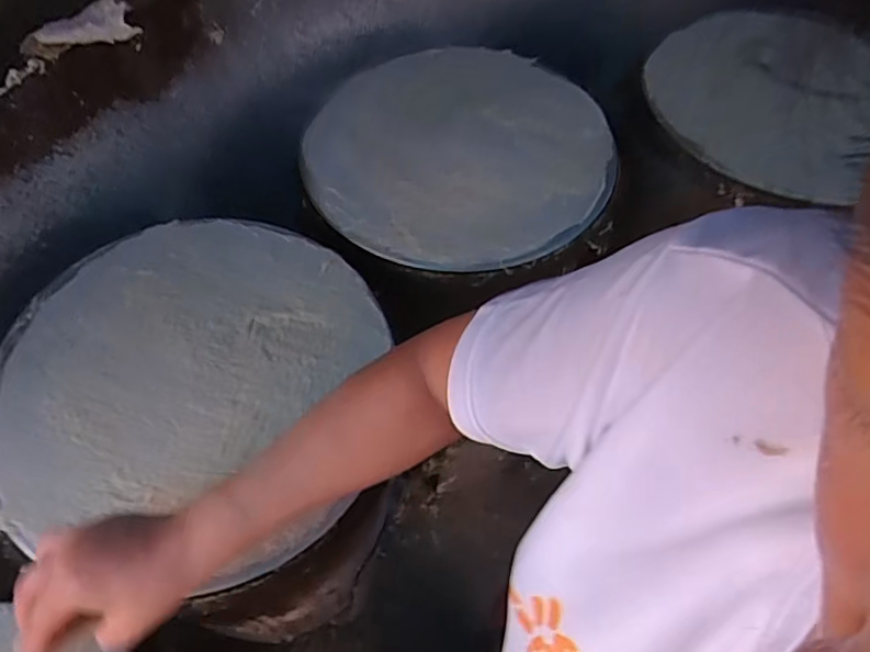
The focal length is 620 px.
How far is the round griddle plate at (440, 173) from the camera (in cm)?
74.0
